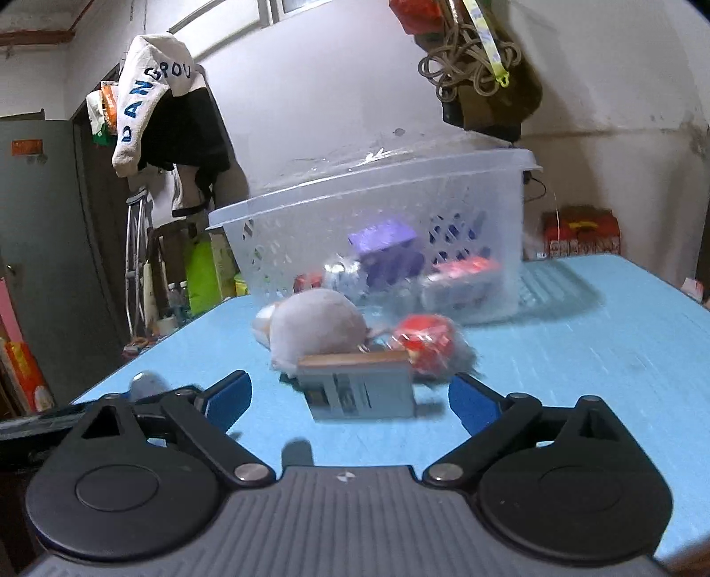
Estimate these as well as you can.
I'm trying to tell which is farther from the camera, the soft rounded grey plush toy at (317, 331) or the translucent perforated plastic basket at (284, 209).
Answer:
translucent perforated plastic basket
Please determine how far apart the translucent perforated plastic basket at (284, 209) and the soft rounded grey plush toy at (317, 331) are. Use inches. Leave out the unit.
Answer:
3.9
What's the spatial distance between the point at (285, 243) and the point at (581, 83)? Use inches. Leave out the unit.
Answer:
42.7
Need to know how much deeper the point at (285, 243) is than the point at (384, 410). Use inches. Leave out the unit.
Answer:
3.9
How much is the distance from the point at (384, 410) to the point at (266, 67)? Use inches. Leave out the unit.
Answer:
52.4
